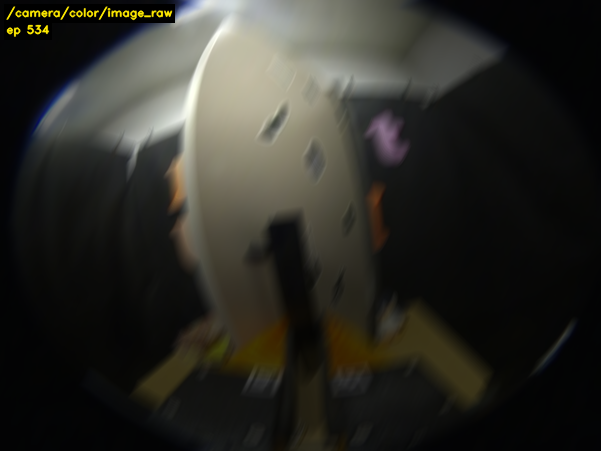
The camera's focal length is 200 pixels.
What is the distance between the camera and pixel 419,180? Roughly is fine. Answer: 29 inches
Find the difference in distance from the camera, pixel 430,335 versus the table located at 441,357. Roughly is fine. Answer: 4 inches
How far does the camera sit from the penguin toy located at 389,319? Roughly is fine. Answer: 21 inches
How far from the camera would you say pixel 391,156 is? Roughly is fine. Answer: 29 inches
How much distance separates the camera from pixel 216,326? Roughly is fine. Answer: 27 inches
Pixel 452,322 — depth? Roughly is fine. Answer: 29 inches
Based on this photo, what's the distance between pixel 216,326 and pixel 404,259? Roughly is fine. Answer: 33 inches
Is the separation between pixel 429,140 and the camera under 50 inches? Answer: yes
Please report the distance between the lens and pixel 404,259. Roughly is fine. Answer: 30 inches
